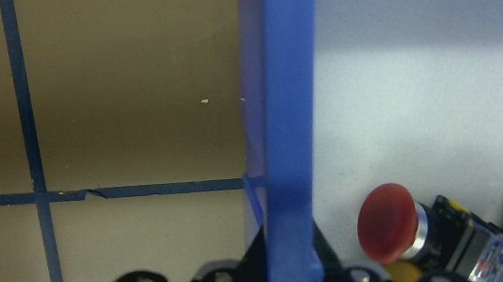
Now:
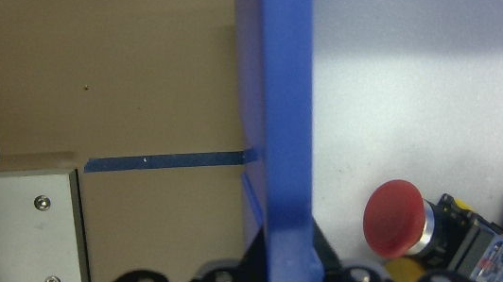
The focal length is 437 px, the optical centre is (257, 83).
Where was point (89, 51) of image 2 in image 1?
out of view
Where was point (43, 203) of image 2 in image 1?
out of view
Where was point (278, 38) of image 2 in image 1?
moved
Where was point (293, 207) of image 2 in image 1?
moved
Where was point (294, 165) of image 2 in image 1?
moved
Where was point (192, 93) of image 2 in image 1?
out of view
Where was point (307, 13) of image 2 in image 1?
moved
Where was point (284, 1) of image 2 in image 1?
moved
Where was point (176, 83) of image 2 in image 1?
out of view
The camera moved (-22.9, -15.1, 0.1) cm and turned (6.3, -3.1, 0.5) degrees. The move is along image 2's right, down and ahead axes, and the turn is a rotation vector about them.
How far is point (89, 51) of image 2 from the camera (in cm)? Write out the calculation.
Match in image 1: out of view, so can't triangulate
Estimated depth ≈ 29.5 cm
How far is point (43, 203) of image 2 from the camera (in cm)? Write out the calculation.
Match in image 1: out of view, so can't triangulate
Estimated depth ≈ 30.3 cm
